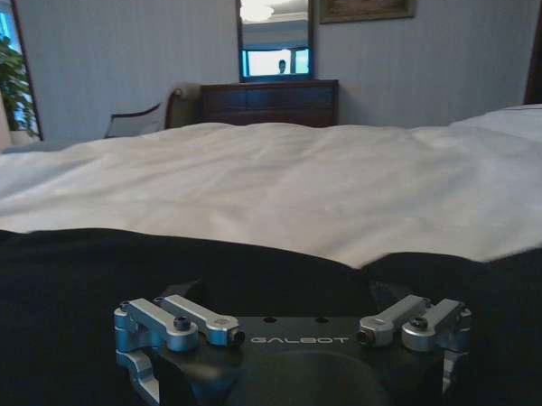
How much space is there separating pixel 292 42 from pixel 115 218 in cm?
325.2

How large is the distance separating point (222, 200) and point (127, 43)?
3738 mm

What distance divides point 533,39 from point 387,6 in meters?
1.204

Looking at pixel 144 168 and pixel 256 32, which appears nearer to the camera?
pixel 144 168

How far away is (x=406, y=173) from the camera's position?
0.492 meters

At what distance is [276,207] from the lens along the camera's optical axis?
363 millimetres

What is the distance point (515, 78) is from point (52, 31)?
439.9cm

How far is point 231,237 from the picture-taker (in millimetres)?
291

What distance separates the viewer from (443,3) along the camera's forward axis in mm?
2938

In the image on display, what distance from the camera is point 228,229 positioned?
30.6cm

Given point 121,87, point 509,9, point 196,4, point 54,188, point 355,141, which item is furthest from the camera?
point 121,87

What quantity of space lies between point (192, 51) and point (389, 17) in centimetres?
181.5

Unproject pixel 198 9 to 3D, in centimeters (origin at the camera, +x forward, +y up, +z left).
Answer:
(328.7, 180.5, 67.6)

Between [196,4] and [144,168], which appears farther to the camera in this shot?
[196,4]

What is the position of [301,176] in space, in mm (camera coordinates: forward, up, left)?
(505, 38, -43)

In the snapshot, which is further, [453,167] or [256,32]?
[256,32]

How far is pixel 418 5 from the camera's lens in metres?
2.977

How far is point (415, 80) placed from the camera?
10.279 ft

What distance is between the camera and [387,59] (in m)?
3.128

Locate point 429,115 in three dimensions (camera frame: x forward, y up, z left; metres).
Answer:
(3.183, 0.794, -1.429)

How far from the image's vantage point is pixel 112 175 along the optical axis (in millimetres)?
549

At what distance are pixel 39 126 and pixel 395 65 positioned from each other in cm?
374.5

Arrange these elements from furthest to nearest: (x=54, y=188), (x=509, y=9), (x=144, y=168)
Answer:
(x=509, y=9)
(x=144, y=168)
(x=54, y=188)
